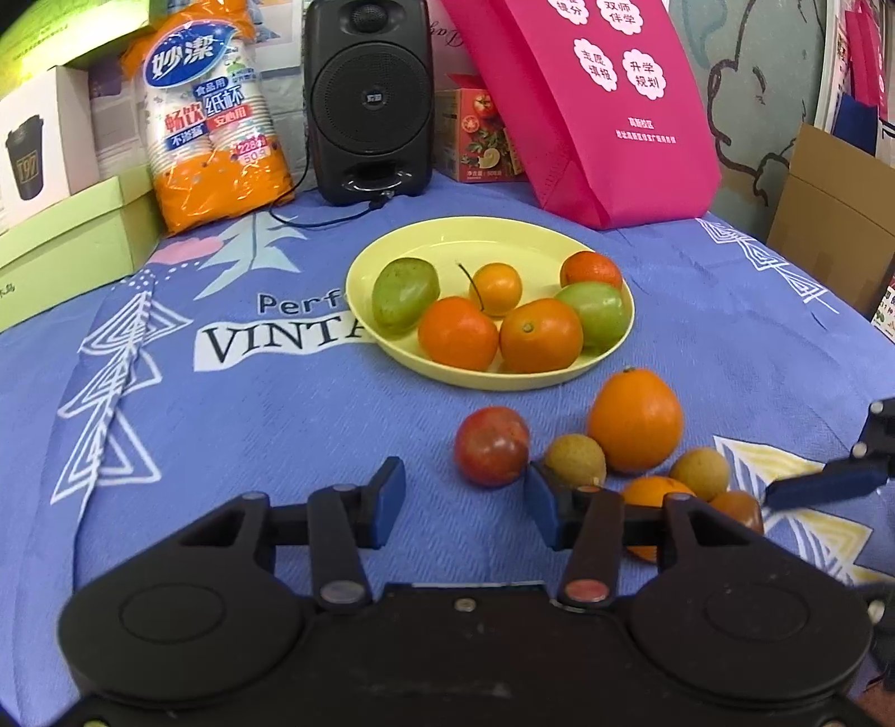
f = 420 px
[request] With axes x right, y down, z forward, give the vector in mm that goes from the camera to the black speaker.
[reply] (-88, -254, 329)
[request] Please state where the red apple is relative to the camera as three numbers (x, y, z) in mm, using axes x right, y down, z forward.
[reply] (11, 28, 152)
